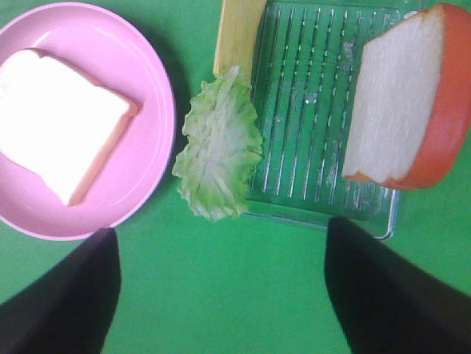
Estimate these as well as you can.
Which way is the bread slice at [57, 123] from the gripper, left or right?
Answer:
Going by the photo, left.
The plate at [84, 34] on the left side of the tool? (yes/no)
Answer:
yes
What distance is the lettuce from the robot's fingertips, in cm?
Answer:
16.6 cm in a straight line.
Is the plate higher or lower than the gripper's aim point in the wrist camera, and by what distance, in cm?
Answer:
Estimate: 3.7 cm up.
